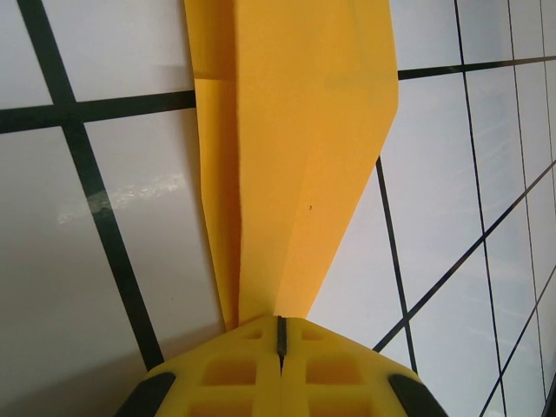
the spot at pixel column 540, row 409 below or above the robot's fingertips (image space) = below
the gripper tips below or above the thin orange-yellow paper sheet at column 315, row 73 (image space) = below
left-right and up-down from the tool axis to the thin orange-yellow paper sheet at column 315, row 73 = right by 1.0 cm and up by 6.4 cm
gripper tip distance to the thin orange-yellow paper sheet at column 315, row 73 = 7.5 cm
